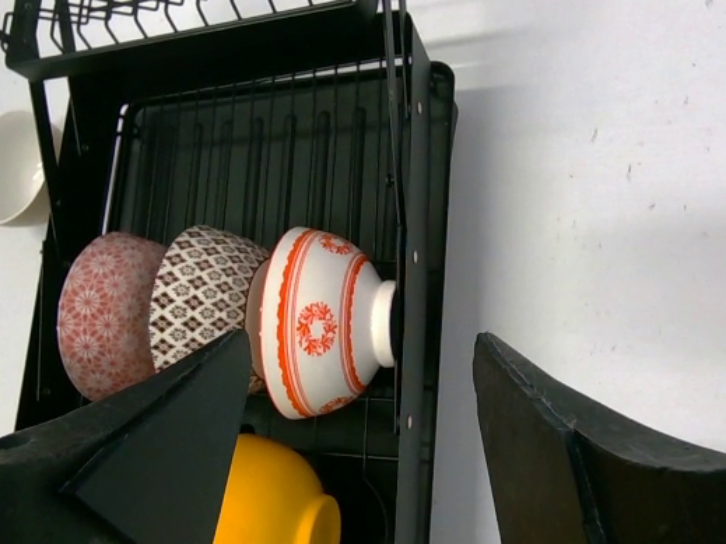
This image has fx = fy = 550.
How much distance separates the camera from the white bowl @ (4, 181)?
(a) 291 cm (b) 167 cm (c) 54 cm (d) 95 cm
(c)

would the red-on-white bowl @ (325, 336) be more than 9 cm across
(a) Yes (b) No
(b)

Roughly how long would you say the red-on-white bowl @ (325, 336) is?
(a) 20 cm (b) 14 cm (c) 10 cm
(c)

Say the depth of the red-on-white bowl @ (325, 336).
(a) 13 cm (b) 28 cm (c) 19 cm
(b)

